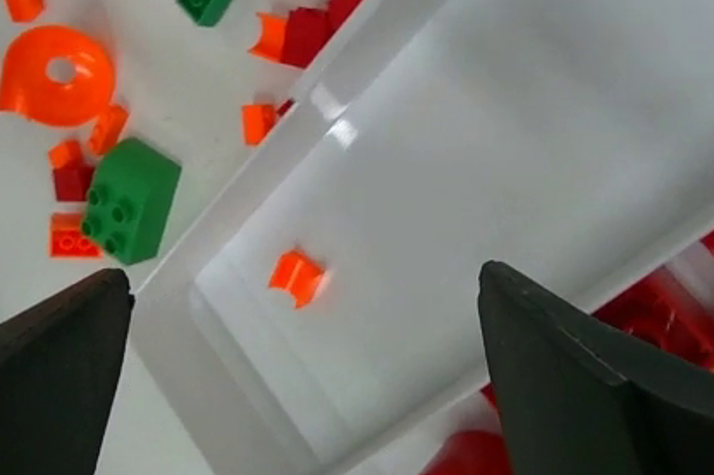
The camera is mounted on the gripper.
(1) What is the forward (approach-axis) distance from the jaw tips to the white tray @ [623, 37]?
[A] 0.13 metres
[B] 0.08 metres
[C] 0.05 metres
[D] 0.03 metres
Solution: B
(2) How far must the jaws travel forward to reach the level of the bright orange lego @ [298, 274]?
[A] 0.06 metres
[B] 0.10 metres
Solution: A
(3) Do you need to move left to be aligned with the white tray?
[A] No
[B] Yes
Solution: A
